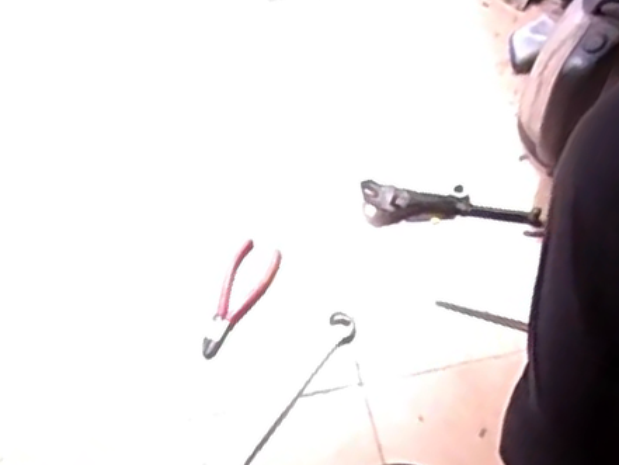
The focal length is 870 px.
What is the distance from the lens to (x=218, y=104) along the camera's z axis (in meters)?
1.096

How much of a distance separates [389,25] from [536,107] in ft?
0.966

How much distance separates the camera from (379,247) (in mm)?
990

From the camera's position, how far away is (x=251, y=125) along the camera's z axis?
106.5 cm

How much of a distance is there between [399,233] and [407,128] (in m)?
0.150

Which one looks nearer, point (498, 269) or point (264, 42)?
point (498, 269)

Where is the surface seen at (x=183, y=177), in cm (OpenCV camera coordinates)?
(-14.7, -6.4, 101.2)

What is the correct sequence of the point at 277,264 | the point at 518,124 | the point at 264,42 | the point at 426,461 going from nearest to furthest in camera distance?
the point at 426,461 < the point at 277,264 < the point at 518,124 < the point at 264,42

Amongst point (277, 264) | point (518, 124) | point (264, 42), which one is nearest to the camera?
point (277, 264)

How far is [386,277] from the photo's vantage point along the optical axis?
96.5 cm

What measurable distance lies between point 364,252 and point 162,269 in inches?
8.95

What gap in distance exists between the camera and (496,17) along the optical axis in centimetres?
120.0

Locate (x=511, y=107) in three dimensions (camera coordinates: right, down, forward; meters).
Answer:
(0.254, -0.157, 1.105)

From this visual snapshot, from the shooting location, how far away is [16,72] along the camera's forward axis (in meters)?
1.192

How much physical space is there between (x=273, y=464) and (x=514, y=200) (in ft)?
1.364

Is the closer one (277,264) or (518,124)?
(277,264)

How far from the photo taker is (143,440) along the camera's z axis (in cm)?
87.9

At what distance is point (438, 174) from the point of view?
3.393ft

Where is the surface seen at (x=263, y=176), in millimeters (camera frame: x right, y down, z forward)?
(-54, -66, 1021)

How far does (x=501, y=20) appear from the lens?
3.926ft

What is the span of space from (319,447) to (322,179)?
314 mm

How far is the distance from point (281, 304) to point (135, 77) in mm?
400

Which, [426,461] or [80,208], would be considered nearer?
[426,461]
